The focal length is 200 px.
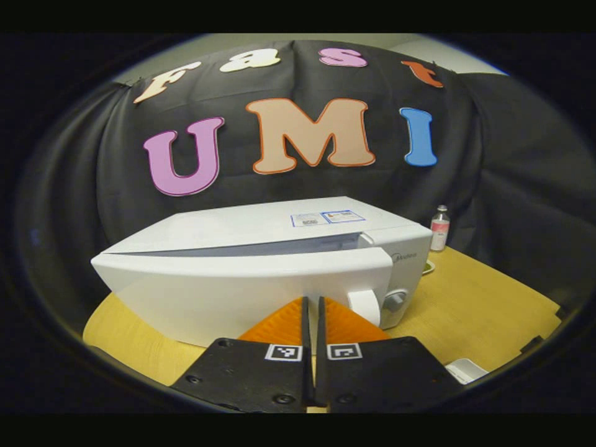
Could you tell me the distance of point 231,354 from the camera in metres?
0.066

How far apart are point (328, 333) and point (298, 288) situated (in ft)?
0.169

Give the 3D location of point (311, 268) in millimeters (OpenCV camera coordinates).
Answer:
(10, 36, 135)

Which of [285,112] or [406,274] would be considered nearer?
[406,274]

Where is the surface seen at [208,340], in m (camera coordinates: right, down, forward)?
(-0.109, 0.154, 0.178)

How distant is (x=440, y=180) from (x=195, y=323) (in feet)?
2.672

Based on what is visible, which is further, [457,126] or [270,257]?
[457,126]

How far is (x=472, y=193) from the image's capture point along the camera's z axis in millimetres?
609

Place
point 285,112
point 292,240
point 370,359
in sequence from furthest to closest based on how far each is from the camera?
point 285,112 > point 292,240 > point 370,359

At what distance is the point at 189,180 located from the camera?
519 millimetres

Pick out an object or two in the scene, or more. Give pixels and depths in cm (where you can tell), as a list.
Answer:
- white microwave oven [263, 260]: 14.6 cm
- handle [364, 305]: 13.2 cm
- wooden counter [474, 310]

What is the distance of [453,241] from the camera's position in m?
0.699

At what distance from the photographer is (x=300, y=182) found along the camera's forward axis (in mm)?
557

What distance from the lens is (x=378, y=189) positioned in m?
0.578

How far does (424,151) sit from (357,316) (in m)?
0.701

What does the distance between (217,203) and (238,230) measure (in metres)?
0.382

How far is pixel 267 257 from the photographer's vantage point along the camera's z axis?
0.487 ft

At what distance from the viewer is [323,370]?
58mm
